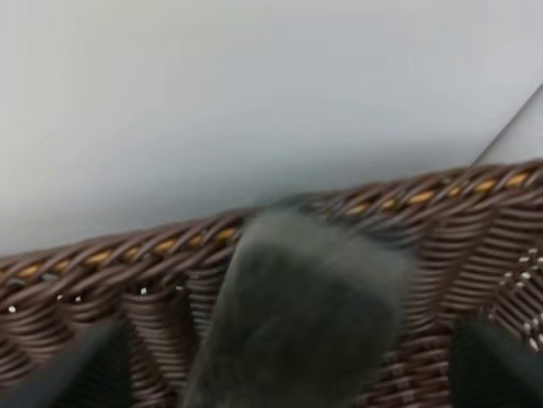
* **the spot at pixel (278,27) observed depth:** 9.9 in
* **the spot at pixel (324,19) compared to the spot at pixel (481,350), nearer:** the spot at pixel (481,350)
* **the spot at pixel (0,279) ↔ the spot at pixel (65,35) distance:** 4.4 in
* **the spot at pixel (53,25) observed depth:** 9.2 in
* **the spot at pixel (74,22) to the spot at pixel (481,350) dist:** 8.5 in
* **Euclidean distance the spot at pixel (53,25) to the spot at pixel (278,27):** 4.1 in
